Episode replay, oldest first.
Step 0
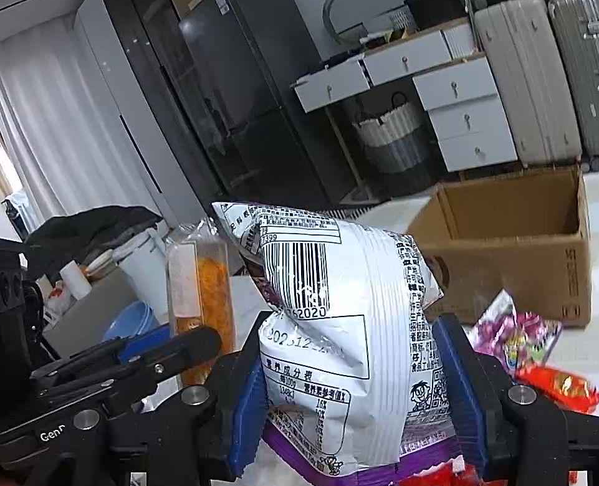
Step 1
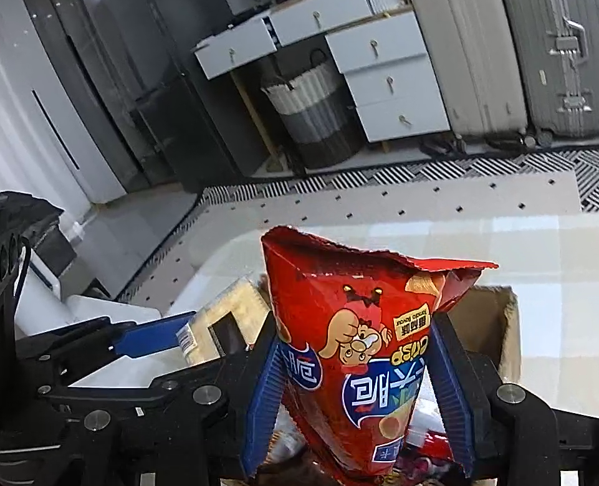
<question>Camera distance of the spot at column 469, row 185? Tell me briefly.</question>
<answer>Roughly 1.24 m.</answer>
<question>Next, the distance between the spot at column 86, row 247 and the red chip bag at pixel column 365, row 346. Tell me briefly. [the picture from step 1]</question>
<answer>Best guess: 3.24 m.</answer>
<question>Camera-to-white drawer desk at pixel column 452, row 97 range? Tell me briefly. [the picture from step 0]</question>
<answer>That's 1.60 m.</answer>
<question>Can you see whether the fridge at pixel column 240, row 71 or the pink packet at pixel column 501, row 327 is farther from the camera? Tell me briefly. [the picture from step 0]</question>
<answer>The fridge sits farther back.</answer>
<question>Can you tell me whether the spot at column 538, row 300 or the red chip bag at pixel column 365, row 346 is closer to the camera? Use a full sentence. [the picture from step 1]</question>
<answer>The red chip bag at pixel column 365, row 346 is nearer.</answer>
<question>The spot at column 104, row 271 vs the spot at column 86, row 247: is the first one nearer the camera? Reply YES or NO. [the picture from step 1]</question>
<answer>YES</answer>
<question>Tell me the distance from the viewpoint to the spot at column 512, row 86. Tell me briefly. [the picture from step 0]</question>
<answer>That's 1.38 m.</answer>
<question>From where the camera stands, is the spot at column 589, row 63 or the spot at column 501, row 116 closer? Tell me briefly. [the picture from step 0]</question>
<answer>The spot at column 589, row 63, it seems.</answer>
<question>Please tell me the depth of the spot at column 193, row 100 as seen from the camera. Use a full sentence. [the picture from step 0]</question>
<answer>The camera is 2.71 m from the spot at column 193, row 100.</answer>
